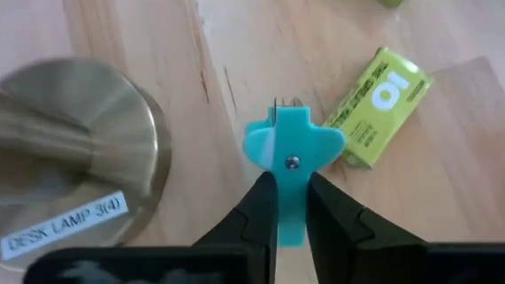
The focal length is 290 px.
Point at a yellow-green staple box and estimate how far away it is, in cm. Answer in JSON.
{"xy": [378, 103], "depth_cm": 12.7}
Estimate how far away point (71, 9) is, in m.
0.16
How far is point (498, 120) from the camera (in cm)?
13.8
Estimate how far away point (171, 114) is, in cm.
14.6
